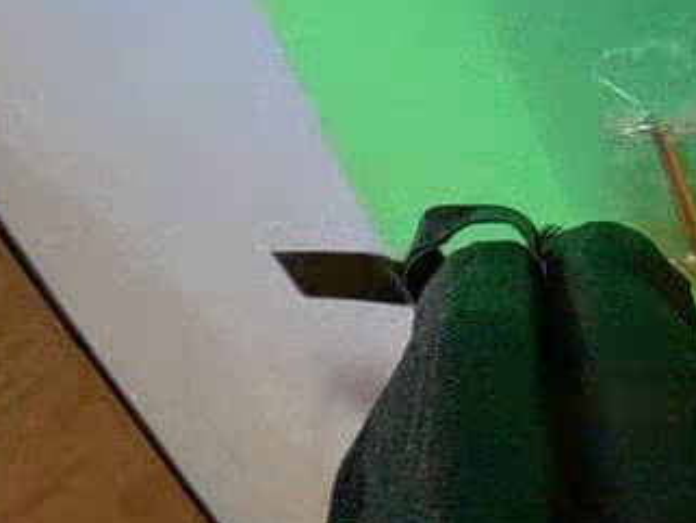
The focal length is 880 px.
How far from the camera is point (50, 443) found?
580mm

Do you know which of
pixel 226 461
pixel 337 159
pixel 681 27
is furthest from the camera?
pixel 226 461

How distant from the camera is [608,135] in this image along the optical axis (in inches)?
4.88

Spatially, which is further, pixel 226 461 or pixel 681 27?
pixel 226 461

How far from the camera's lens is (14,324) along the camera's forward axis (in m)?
0.57

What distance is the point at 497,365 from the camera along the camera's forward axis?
0.07 metres

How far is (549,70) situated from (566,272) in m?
0.05

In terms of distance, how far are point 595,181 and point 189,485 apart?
0.54m

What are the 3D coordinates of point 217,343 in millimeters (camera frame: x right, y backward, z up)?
(-53, -380, -34)

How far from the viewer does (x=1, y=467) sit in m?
0.57

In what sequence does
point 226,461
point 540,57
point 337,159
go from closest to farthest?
point 540,57
point 337,159
point 226,461

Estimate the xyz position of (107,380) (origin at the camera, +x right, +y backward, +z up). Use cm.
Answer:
(-15.5, -60.7, -7.7)

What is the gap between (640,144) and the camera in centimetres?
12.0

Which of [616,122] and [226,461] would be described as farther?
[226,461]

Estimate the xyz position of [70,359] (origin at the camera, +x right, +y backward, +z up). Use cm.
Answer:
(-17.2, -58.3, -6.0)

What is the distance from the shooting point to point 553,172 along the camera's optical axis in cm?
13.9

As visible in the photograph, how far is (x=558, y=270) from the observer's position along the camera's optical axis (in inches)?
3.54

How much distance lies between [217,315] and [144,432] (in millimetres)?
299

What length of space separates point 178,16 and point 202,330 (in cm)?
18.4

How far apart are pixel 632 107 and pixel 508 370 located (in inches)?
2.48

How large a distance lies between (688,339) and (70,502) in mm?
570

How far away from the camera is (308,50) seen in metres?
0.18
